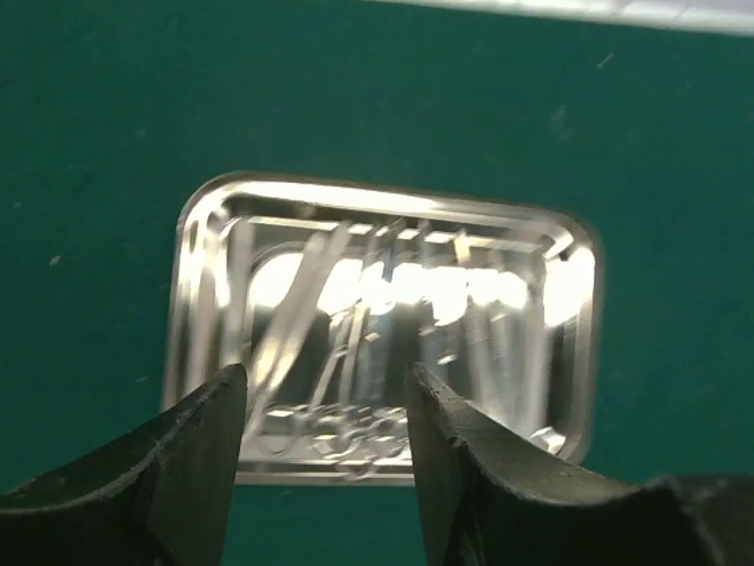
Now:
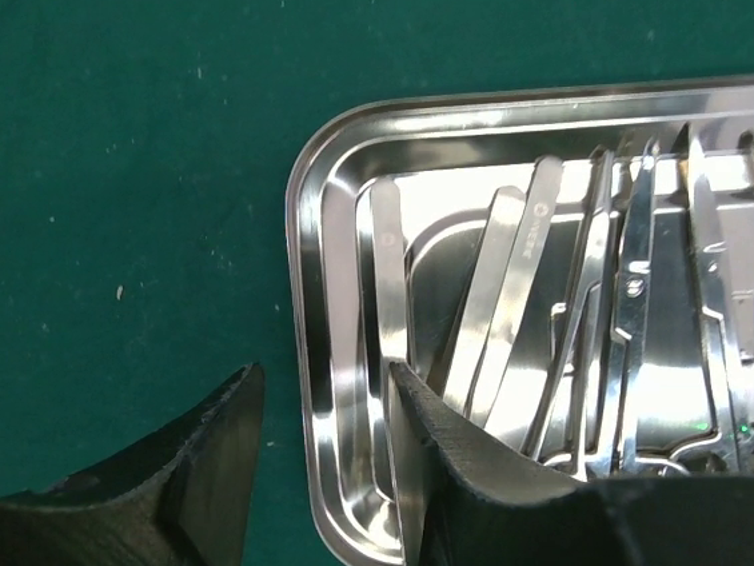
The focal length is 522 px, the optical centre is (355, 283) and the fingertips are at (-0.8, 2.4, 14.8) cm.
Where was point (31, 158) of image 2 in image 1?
[11, 163]
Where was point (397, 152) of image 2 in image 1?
[254, 203]
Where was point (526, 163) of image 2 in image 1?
[329, 223]
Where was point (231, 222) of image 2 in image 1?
[141, 228]
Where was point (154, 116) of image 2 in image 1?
[103, 154]
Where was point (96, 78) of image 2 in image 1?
[69, 124]
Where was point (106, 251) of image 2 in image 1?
[51, 232]
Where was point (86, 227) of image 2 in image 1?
[40, 214]
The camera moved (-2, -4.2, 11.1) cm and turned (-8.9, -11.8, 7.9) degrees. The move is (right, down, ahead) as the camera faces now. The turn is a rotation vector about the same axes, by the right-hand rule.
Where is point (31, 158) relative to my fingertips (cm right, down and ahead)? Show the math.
Same point in image 1: (11, 163)
Lens distortion: small
Without the rotation = (11, 163) rotated by (8.9, 11.8, -7.9) degrees = (121, 131)
Disparity in x = 121 - 31 = 90 px
Pixels from centre = 121 - 355 = -234 px
Depth = (focal length * move right - pixels from centre * move ahead) / disparity = (522 * (-2) - (-234) * 11.1) / 90 = (-1044 - (-2597.4)) / 90 = 1553.4 / 90 = 17.3 cm
Right of the camera ~ -10.9 cm
Down from the camera ~ -4.2 cm
From the fingertips = (right, down, depth) - fingertips = (-10.9, -4.2, 17.3) - (-0.8, 2.4, 14.8) = (-10.1, -6.6, 2.5) cm
Would closing now pinch that exact spot? no
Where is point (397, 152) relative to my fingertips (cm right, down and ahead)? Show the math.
Same point in image 1: (254, 203)
Lens distortion: small
Without the rotation = (254, 203) rotated by (8.9, 11.8, -7.9) degrees = (345, 128)
Disparity in x = 345 - 397 = -52 px
Pixels from centre = 345 - 355 = -10 px
Depth = (focal length * move right - pixels from centre * move ahead) / disparity = (522 * (-2) - (-10) * 11.1) / (-52) = (-1044 - (-111)) / (-52) = -933 / (-52) = 17.9 cm
Right of the camera = (x - centre x) * depth / focal length = (397 - 355) * 17.9 / 522 = 1.4 cm
Down from the camera = (y - centre y) * depth / focal length = (152 - 283) * 17.9 / 522 = -4.5 cm
From the fingertips = (right, down, depth) - fingertips = (1.4, -4.5, 17.9) - (-0.8, 2.4, 14.8) = (2.2, -6.9, 3.1) cm
Would closing now pinch that exact spot? no
